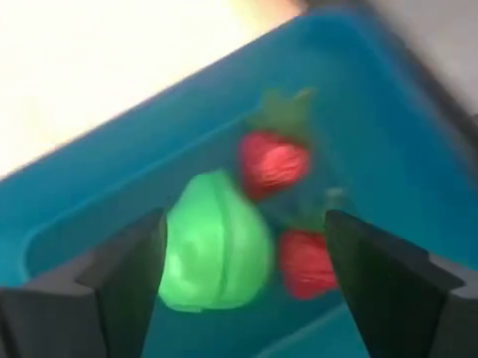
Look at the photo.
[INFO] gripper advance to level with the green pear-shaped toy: 0.9 cm.
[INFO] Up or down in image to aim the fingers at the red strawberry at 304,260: Down.
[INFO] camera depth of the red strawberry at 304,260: 14.1 cm.
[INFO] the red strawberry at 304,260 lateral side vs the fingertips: Right.
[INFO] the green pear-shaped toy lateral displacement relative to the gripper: Left: 0.8 cm.
